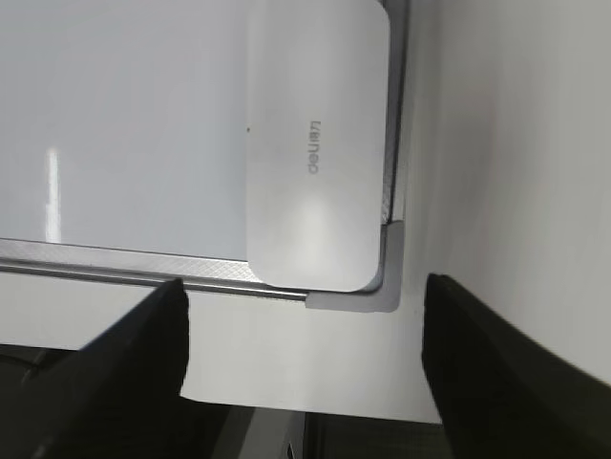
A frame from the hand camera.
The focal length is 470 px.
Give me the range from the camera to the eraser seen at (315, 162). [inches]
8.3 inches

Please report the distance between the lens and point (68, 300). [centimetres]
26.9 centimetres

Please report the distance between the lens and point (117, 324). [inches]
3.7 inches

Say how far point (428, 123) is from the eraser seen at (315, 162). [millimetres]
65 millimetres

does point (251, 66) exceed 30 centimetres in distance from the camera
no

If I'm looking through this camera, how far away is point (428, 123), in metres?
0.235 metres

